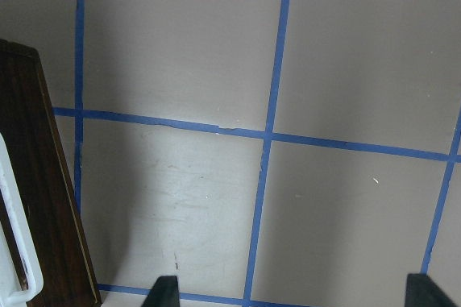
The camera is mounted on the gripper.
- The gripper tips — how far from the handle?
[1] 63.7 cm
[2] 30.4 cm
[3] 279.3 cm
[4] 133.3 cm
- [2]
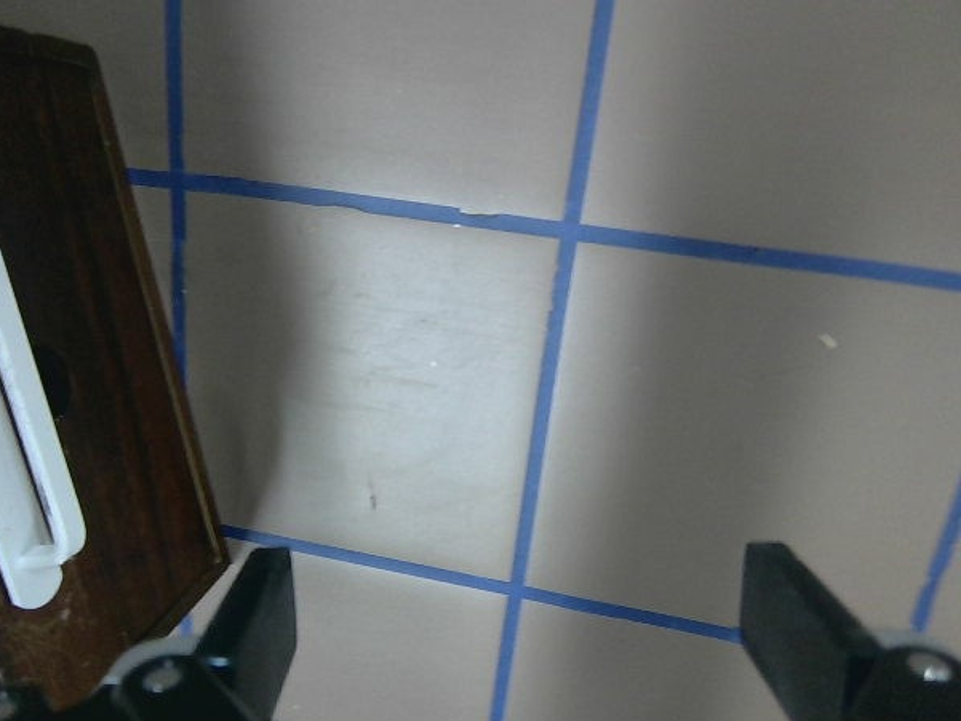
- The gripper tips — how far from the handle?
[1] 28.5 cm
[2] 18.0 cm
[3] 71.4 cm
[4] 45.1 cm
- [1]
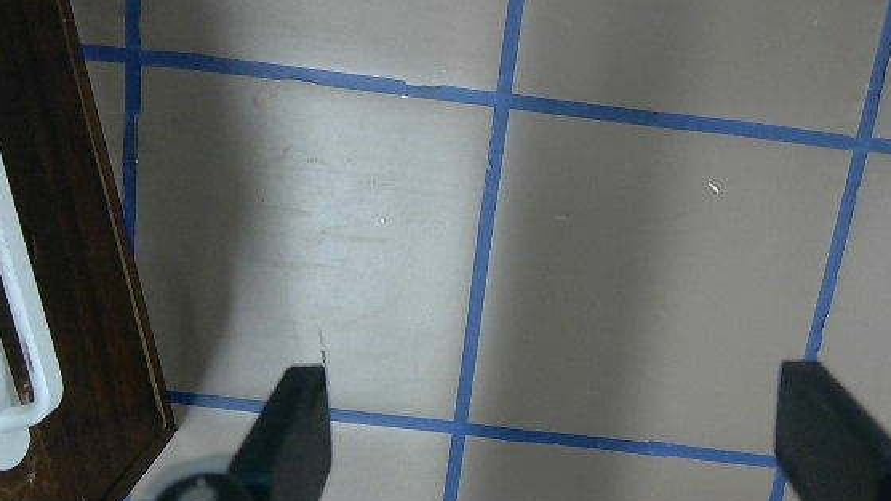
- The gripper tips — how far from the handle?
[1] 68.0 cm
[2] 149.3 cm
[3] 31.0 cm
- [3]
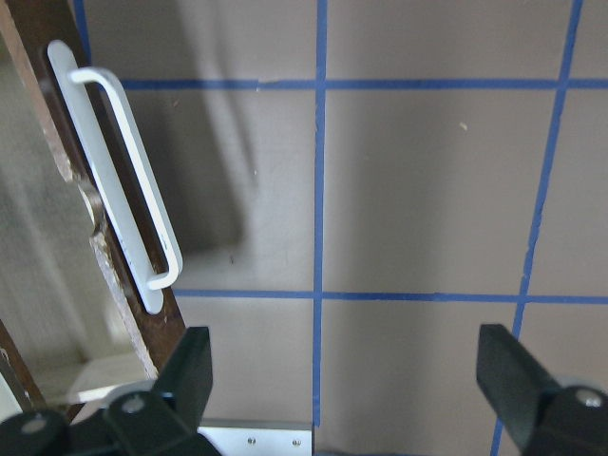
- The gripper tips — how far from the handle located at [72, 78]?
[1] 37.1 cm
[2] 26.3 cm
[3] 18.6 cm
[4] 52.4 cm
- [2]
